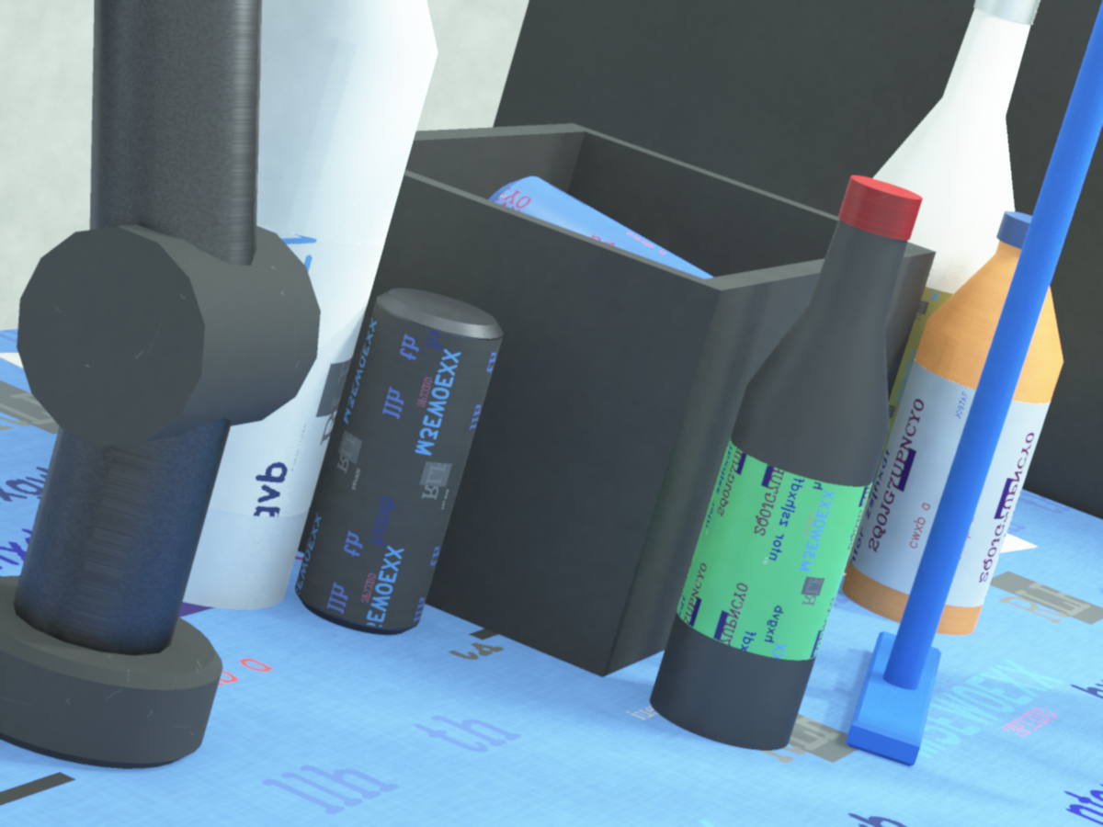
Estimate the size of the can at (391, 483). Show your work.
True size: about 14.0 cm
Edge pixels: (350, 629), (445, 296)
Apparent size = sqrt((445 - 350)^2 + (629 - 296)^2) = 346 px
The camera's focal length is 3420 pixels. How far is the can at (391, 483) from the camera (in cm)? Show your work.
Depth = focal length * true size / apparent size = 3420 * 14.0 / 346 = 138.4 cm
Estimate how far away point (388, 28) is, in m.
1.314
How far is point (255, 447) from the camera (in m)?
1.343
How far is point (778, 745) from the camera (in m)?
1.390
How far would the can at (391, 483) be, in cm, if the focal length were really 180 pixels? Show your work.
Depth = focal length * true size / apparent size = 180 * 14.0 / 346 = 7.3 cm
